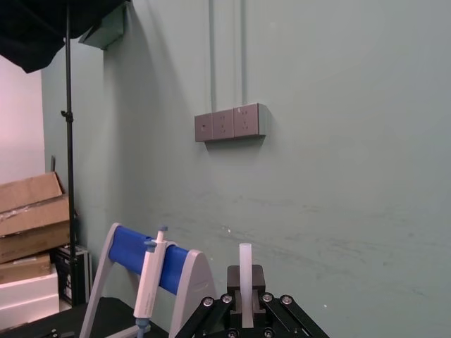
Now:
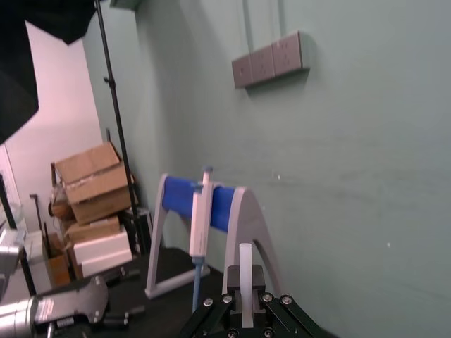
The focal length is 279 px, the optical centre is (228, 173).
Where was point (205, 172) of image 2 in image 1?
[160, 231]
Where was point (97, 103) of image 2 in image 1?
[46, 129]
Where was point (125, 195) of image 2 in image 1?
[63, 231]
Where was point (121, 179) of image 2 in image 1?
[61, 214]
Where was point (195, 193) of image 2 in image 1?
[147, 252]
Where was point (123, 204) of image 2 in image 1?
[59, 241]
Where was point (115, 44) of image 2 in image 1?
[77, 75]
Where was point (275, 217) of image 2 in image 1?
[222, 270]
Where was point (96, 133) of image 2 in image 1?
[39, 159]
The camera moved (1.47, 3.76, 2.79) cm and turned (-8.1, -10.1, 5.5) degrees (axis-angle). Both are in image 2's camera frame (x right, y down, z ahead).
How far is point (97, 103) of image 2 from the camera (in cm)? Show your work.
Same point in image 1: (46, 129)
Lens distortion: small
Without the rotation = (46, 129) rotated by (8.1, 10.1, -5.5) degrees = (101, 108)
Parallax in y = 108 - 103 = 5 px, too small to triangulate
Depth ≈ 239.7 cm
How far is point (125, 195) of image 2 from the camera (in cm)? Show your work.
Same point in image 1: (63, 231)
Lens distortion: small
Without the rotation = (63, 231) rotated by (8.1, 10.1, -5.5) degrees = (130, 200)
Parallax in x = 130 - 125 = 5 px, too small to triangulate
Depth ≈ 182.7 cm
